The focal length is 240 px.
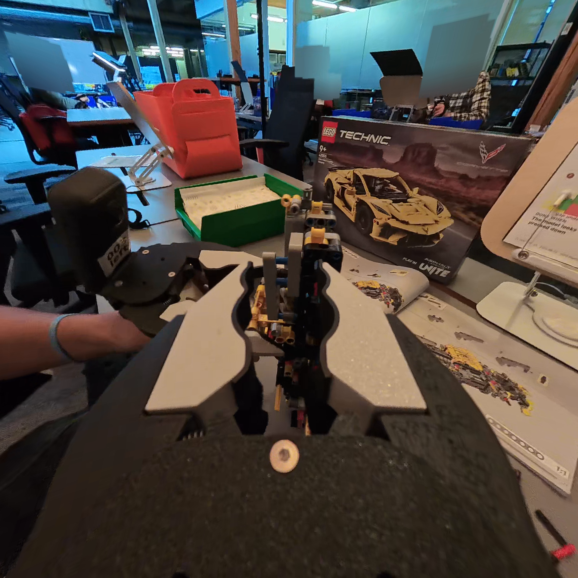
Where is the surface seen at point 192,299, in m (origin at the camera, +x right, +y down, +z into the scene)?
(-0.088, 0.009, 0.221)

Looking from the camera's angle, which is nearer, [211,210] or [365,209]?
[365,209]

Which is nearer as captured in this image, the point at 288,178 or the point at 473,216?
the point at 473,216

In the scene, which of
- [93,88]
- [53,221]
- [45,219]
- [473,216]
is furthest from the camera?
[93,88]

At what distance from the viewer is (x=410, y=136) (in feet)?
1.46

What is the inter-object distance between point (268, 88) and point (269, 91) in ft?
0.49

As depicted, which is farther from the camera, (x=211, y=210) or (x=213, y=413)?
(x=211, y=210)

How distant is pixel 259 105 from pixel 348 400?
3.85 metres

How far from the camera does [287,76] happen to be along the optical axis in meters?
1.35

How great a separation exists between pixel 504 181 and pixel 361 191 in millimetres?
247

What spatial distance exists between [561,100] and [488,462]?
3.30 meters

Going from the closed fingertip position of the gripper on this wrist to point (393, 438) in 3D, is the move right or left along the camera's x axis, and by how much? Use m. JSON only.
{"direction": "right", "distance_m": 0.025}

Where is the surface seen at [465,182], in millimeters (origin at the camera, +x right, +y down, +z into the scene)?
(301, -182, 414)

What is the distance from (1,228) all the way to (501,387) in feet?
3.82

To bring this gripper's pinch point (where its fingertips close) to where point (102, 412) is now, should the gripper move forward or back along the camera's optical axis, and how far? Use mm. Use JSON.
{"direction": "back", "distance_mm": 91}

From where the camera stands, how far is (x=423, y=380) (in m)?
0.07

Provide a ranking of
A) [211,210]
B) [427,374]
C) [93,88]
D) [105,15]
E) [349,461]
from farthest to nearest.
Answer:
[105,15]
[93,88]
[211,210]
[427,374]
[349,461]

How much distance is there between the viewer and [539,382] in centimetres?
34.2

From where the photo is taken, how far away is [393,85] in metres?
1.68

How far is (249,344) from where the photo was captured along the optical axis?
0.08 m

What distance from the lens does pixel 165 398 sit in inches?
2.54

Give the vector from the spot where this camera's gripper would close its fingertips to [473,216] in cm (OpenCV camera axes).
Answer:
(32.4, -11.2, 27.3)

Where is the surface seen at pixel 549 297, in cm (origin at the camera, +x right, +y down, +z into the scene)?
(51.2, 1.6, 47.6)

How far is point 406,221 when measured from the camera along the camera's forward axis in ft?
1.66

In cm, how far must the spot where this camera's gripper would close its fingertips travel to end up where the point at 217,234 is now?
44.7

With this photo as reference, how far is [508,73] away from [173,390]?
17.816 feet

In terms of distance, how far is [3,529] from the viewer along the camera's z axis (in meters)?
0.27
